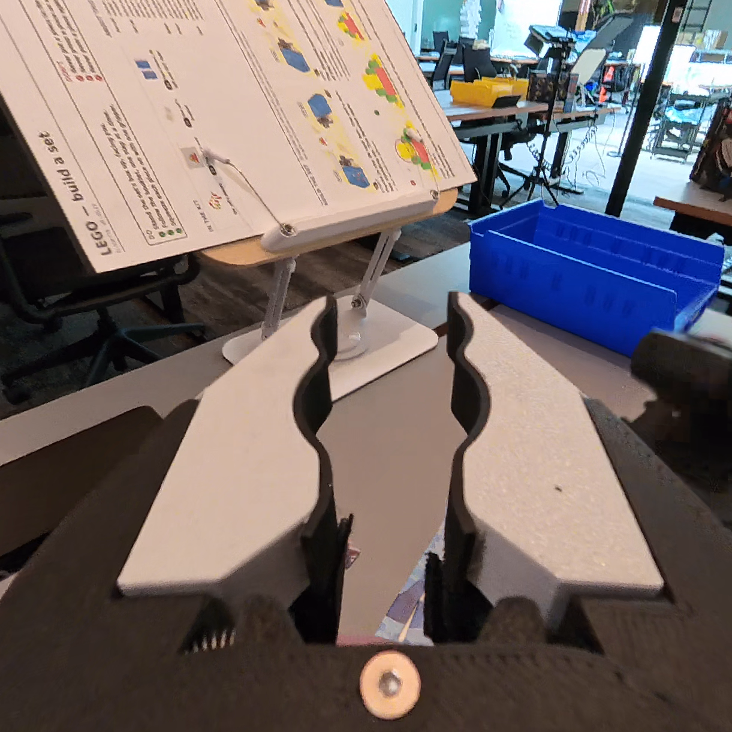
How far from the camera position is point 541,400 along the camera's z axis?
0.091 m

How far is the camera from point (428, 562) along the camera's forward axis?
1.139 feet

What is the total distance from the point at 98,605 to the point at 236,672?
0.023 metres

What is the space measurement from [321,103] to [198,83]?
0.121 metres

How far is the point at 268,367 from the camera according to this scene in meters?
0.104

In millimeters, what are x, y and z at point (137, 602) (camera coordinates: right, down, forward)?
(-28, 29, 64)

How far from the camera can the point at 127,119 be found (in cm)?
37.8

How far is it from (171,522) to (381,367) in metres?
0.476

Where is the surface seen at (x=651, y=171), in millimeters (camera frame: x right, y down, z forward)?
(2899, -1987, 4638)

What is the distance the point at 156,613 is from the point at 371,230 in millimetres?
457

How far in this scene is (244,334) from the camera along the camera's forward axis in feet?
1.954

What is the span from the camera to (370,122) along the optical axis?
51.2 cm

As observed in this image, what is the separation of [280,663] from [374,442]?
40.4 centimetres

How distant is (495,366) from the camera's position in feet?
0.332

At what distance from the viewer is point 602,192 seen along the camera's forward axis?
3860 mm

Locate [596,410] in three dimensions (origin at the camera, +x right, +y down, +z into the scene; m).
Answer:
(0.044, 0.008, 0.088)

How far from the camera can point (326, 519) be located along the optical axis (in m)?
0.076
